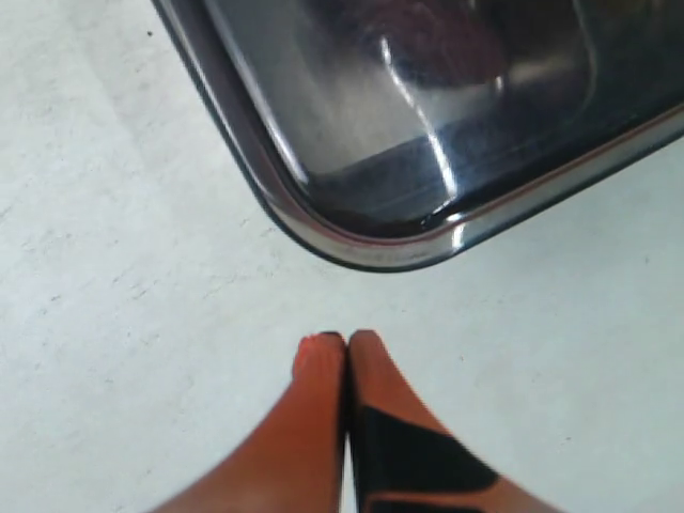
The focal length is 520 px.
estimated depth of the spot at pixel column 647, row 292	25.6 centimeters.
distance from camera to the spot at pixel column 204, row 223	20.6 centimeters.
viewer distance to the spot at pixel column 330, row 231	15.2 centimeters.
